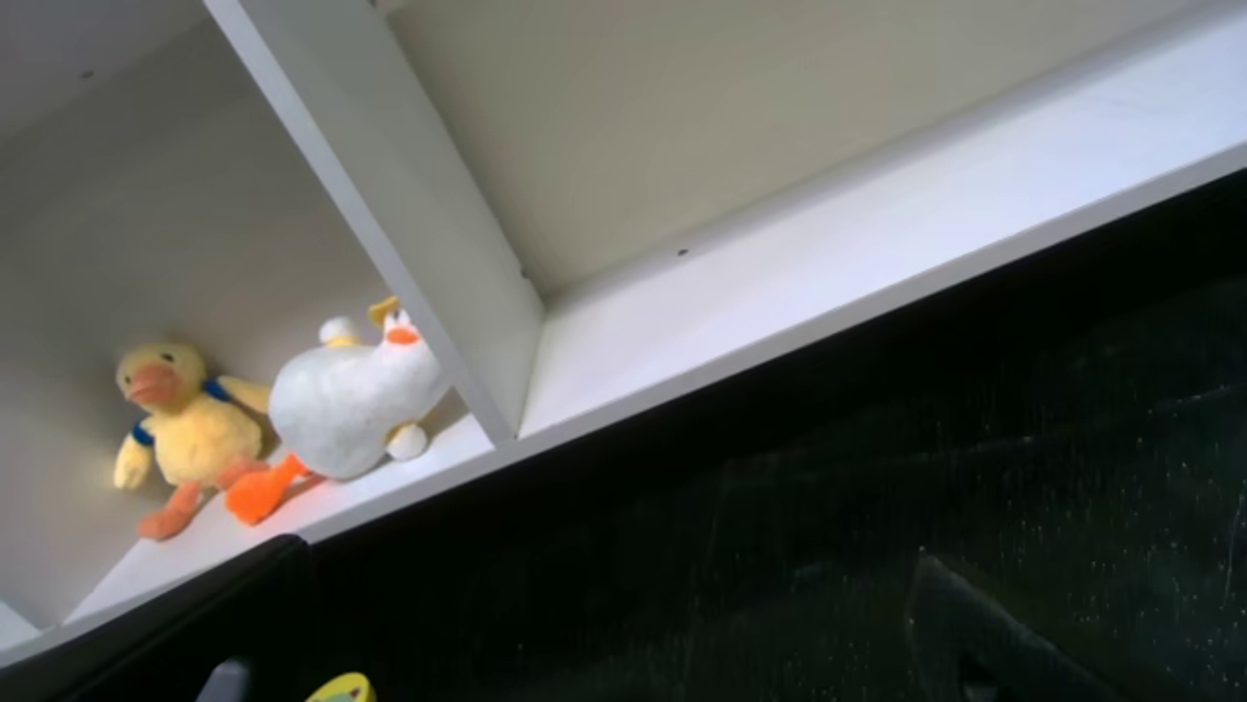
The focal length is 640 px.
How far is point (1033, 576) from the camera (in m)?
0.252
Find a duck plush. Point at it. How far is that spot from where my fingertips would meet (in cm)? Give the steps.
Where the fingertips would meet: at (621, 553), depth ≈ 9.9 cm
Duck plush: at (197, 431), depth ≈ 45.4 cm
Ahead = object depth - fingertip depth = 45.4 - 9.9 = 35.5 cm
Right of the fingertips ≈ -30.2 cm
Down from the fingertips ≈ 2.3 cm
Straight-line distance = sqrt(ahead^2 + right^2 + down^2) = sqrt(35.5^2 + (-30.2)^2 + 2.3^2) = 46.7 cm
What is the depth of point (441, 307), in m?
0.316
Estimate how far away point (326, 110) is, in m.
0.284
